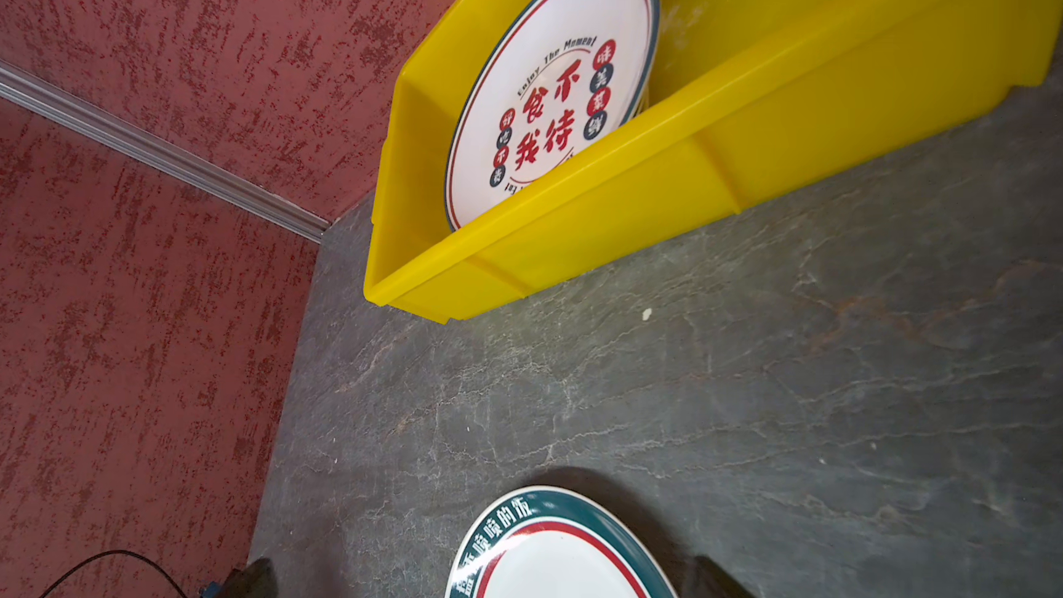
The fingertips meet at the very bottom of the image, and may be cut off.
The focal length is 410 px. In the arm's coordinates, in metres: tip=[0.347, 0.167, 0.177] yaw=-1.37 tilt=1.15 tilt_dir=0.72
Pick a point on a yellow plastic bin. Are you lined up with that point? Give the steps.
Yellow plastic bin: at (798, 80)
Where the gripper would land if it went straight down: (737, 581)
Offset right in the picture ≈ 0.087 m
Offset up in the picture ≈ 0.154 m
Picture right, in the arm's axes = (cos(yaw), sin(yaw)) = (cos(-1.37), sin(-1.37)) = (0.199, -0.980)
Picture up, in the arm's axes = (-sin(yaw), cos(yaw)) = (0.980, 0.199)
Move = offset right * picture right + offset up * picture up = 0.087 * (0.199, -0.980) + 0.154 * (0.980, 0.199) = (0.168, -0.055) m
New position = tip + move = (0.347, 0.167) + (0.168, -0.055) = (0.515, 0.112) m
Distance to move = sqrt(0.168^2 + (-0.055)^2) = 0.177 m
Lined up (within 0.02 m)? 0.177 >= 0.02, so no
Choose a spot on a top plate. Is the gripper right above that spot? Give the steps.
Top plate: at (561, 84)
Where the gripper would land if it went straight down: (737, 581)
Offset right in the picture ≈ -0.023 m
Offset up in the picture ≈ 0.308 m
Picture right, in the arm's axes = (cos(yaw), sin(yaw)) = (cos(-1.37), sin(-1.37)) = (0.199, -0.980)
Picture up, in the arm's axes = (-sin(yaw), cos(yaw)) = (0.980, 0.199)
Move = offset right * picture right + offset up * picture up = -0.023 * (0.199, -0.980) + 0.308 * (0.980, 0.199) = (0.297, 0.084) m
New position = tip + move = (0.347, 0.167) + (0.297, 0.084) = (0.644, 0.251) m
Distance to move = sqrt(0.297^2 + 0.084^2) = 0.309 m
Lined up (within 0.02 m)? 0.309 >= 0.02, so no
